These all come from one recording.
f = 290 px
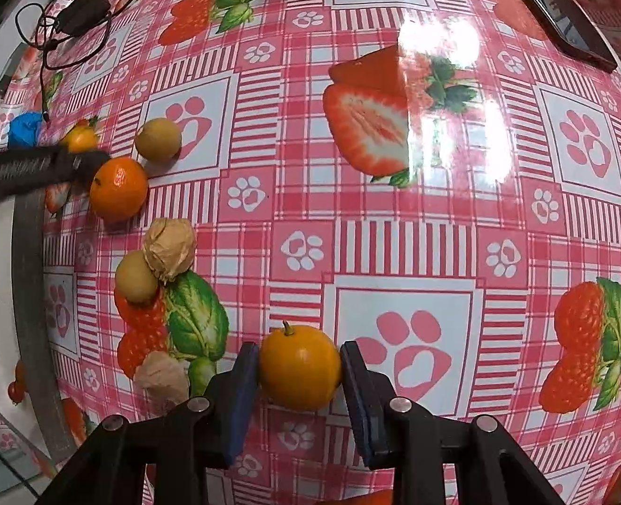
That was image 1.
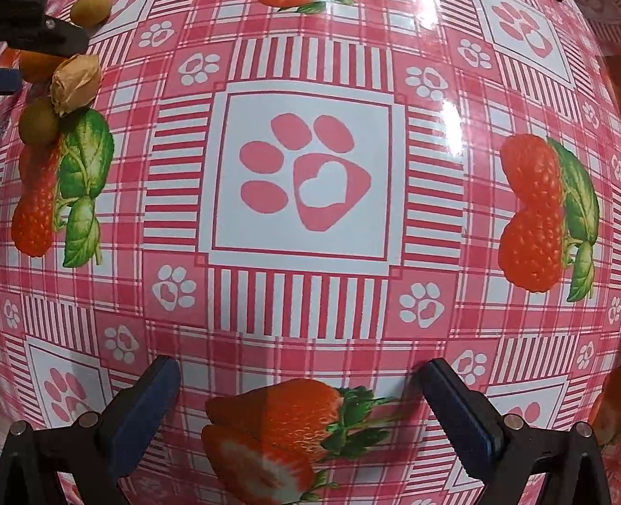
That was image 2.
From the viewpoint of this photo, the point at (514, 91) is 10.3 centimetres away.
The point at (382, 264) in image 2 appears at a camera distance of 10.6 centimetres.
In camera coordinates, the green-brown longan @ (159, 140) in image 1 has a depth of 13.2 centimetres.
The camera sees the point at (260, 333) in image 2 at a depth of 10.5 centimetres.
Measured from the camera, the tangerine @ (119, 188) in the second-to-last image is 12.9 centimetres away.
